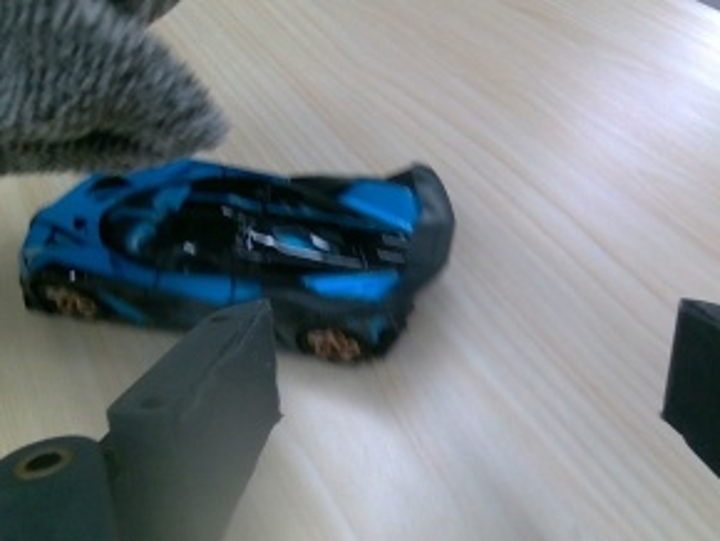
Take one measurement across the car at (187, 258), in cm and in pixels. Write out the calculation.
Real span ≈ 14.1 cm
Edges: (20, 255), (445, 264)
Span in pixels = √((445 - 20)² + (264 - 255)²) = 425 px
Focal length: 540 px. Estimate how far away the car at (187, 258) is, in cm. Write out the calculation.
Depth = focal length × real span / span in pixels = 540 × 14.1 / 425 = 17.9 cm
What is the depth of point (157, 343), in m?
0.182
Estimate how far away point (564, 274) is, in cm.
20.7
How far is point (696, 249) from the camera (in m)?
0.218
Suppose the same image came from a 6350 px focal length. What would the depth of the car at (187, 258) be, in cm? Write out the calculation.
Depth = focal length × real span / span in pixels = 6350 × 14.1 / 425 = 210.7 cm
